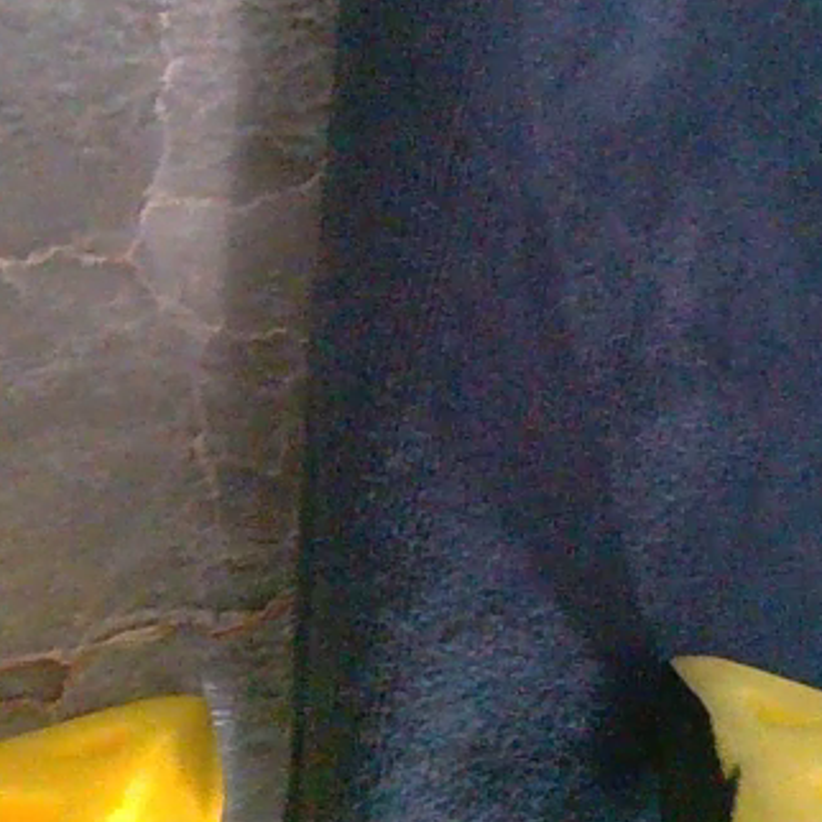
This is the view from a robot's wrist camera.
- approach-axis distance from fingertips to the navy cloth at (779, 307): 1.0 inches
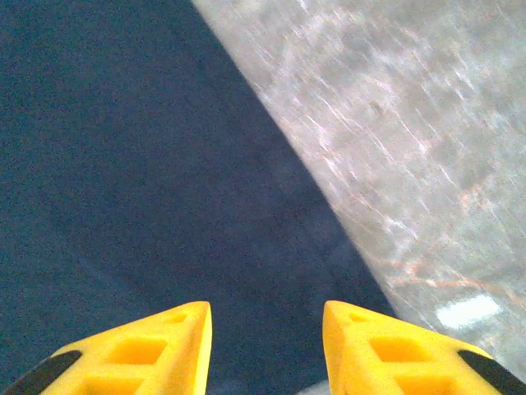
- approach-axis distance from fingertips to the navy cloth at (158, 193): 6.3 inches
